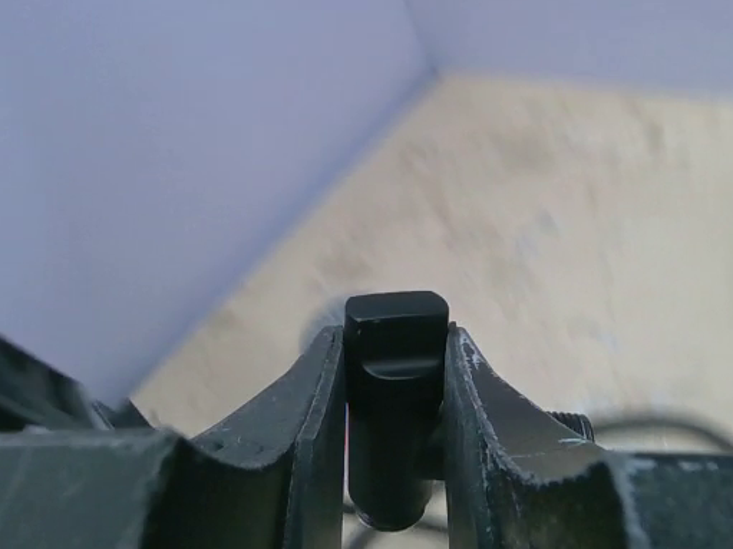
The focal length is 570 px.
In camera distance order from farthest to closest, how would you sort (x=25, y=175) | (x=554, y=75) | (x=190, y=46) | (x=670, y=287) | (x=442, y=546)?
1. (x=554, y=75)
2. (x=190, y=46)
3. (x=25, y=175)
4. (x=670, y=287)
5. (x=442, y=546)

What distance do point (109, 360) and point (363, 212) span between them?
1.275ft

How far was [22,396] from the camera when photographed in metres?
0.264

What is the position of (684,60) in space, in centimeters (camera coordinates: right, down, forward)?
(37.4, -25.2, 63.4)

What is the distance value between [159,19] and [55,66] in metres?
0.130

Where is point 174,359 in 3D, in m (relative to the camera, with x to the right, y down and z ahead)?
(-0.254, 0.112, 0.764)

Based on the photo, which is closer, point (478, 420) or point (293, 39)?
point (478, 420)

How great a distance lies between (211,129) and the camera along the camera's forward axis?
2.468 feet

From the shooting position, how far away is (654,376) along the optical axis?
464mm

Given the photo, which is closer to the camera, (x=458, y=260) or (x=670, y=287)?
(x=670, y=287)

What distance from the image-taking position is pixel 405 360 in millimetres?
132

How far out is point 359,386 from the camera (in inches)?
5.22

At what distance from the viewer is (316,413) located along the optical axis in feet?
0.291

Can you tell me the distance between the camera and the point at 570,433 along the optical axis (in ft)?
0.255

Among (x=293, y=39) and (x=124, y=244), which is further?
(x=293, y=39)

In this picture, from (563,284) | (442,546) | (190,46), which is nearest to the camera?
(442,546)

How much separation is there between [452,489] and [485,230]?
0.582m

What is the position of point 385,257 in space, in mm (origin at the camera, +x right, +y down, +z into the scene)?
(24, -22, 708)

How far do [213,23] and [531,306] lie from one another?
1.707 ft

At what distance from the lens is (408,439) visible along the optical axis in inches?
5.41

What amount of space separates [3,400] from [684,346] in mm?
483

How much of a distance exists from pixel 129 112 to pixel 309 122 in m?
0.254

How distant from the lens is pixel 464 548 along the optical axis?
0.280 ft
